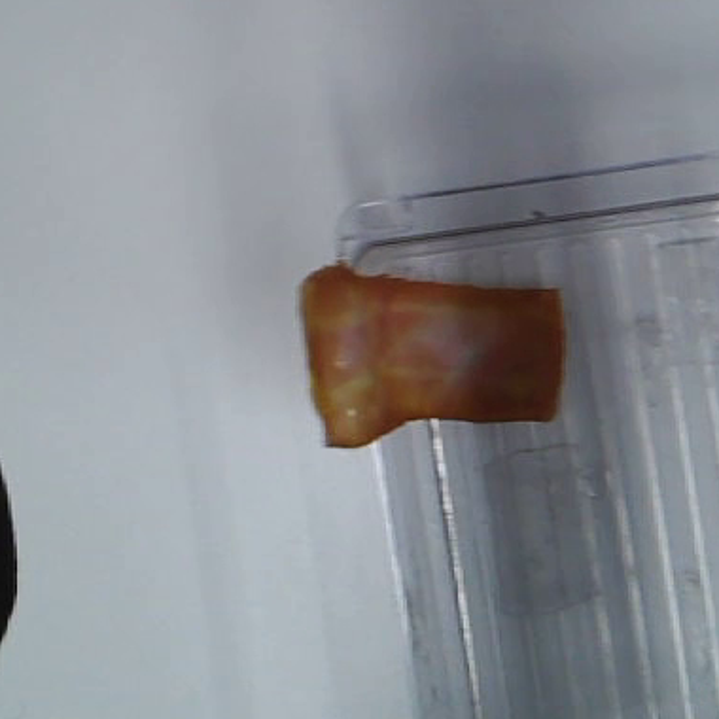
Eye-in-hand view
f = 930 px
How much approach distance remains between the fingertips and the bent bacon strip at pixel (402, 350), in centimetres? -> That'd be 15 cm.
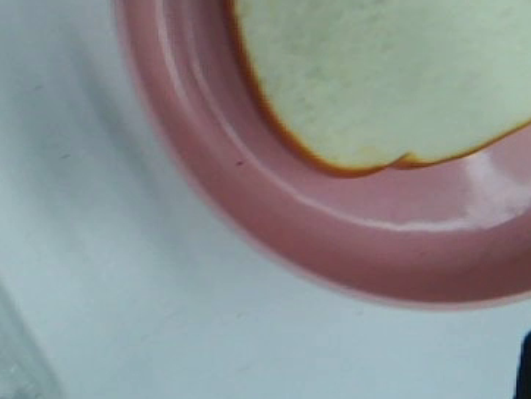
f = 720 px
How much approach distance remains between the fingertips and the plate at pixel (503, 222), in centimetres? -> That'd be 14 cm.
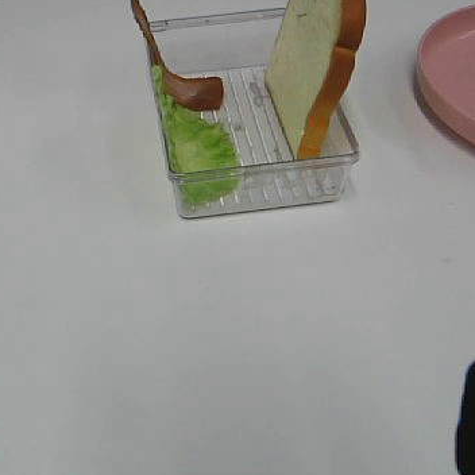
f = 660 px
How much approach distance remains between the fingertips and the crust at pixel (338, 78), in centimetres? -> That'd be 36 cm.
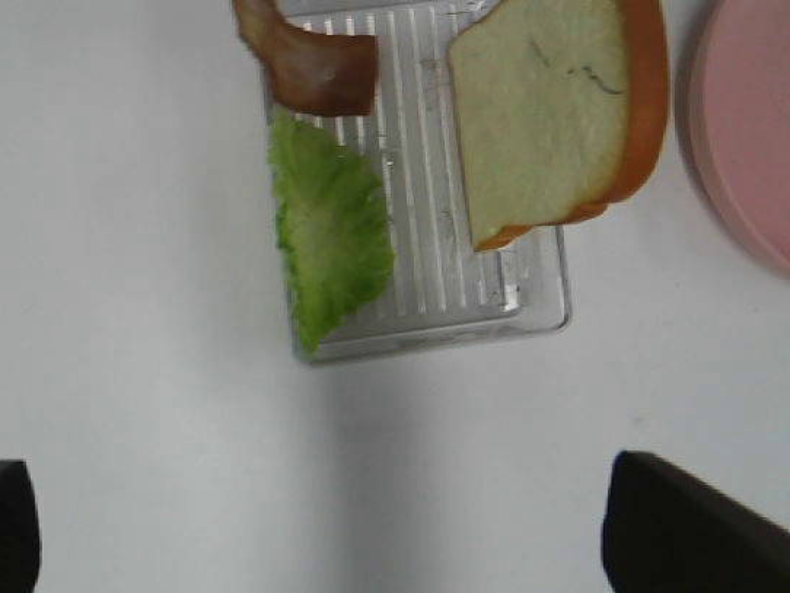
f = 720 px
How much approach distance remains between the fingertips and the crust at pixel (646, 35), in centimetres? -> That'd be 17 cm.
